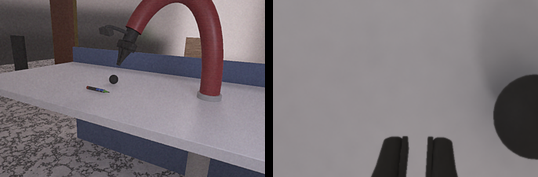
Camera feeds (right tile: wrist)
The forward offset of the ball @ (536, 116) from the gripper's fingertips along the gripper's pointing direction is 2.1 inches.
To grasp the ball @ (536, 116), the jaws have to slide right.
